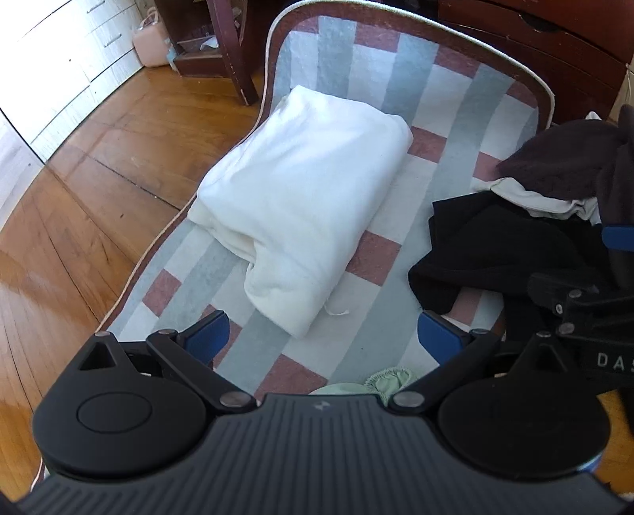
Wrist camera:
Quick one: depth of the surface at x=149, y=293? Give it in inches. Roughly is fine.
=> 17 inches
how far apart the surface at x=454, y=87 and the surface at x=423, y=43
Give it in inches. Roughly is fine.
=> 4 inches
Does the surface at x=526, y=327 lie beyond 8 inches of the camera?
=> yes
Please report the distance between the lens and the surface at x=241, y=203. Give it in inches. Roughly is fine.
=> 15 inches
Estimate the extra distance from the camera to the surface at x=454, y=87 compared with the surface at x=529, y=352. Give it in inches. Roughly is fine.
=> 12 inches
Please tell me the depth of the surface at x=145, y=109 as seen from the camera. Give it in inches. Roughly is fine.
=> 30 inches
